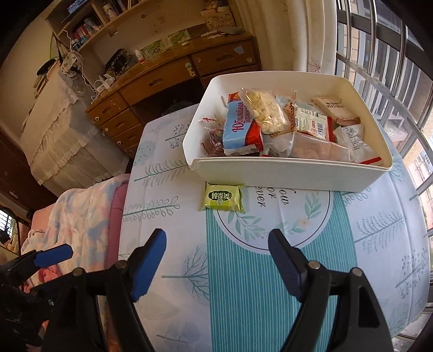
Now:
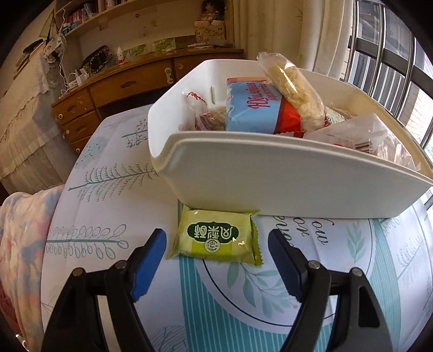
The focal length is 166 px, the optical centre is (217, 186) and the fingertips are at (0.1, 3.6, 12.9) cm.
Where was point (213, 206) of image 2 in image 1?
[221, 182]
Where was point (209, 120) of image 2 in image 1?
[216, 134]
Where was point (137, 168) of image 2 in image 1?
[180, 163]
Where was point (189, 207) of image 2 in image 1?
[209, 184]
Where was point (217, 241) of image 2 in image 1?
[222, 199]
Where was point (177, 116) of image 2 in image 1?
[197, 136]
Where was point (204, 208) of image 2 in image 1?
[216, 183]
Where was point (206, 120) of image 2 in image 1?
[214, 134]
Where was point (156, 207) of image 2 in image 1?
[194, 185]
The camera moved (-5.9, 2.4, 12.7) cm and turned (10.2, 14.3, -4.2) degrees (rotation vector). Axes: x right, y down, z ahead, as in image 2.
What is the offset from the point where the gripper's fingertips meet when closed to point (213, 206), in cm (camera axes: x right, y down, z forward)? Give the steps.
Match in image 1: (221, 182)
Lens distortion: small
With the camera's turn undone = (221, 182) rotated by (-10.2, -14.3, 4.2) degrees = (178, 211)
Disparity in x = 178 - 213 = -35 px
Pixels from centre = 178 - 217 = -39 px
Depth = (focal length × move right - pixels from centre × move ahead) / disparity = (166 × (-5.9) - (-39) × 12.7) / (-35) = (-979.4 - (-495.3)) / (-35) = -484.1 / (-35) = 13.8 cm
Right of the camera = (x - centre x) × depth / focal length = (213 - 217) × 13.8 / 166 = -0.3 cm
Down from the camera = (y - centre y) × depth / focal length = (206 - 186) × 13.8 / 166 = 1.7 cm
From the fingertips = (right, down, depth) - fingertips = (-0.3, 1.7, 13.8) - (0.1, 3.6, 12.9) = (-0.4, -1.9, 0.9) cm
Between the fingers? maybe
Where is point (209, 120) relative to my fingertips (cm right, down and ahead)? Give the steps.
Match in image 1: (216, 134)
Lens distortion: small
With the camera's turn undone = (216, 134) rotated by (-10.2, -14.3, 4.2) degrees = (177, 163)
Disparity in y = 163 - 120 = 43 px
Pixels from centre = 163 - 186 = -23 px
Depth = (focal length × move down - pixels from centre × move ahead) / disparity = (166 × 2.4 - (-23) × 12.7) / 43 = (398.4 - (-292.1)) / 43 = 690.5 / 43 = 16.1 cm
Right of the camera ≈ -0.8 cm
Down from the camera ≈ -6.8 cm
From the fingertips = (right, down, depth) - fingertips = (-0.8, -6.8, 16.1) - (0.1, 3.6, 12.9) = (-0.9, -10.4, 3.2) cm
Between the fingers? no
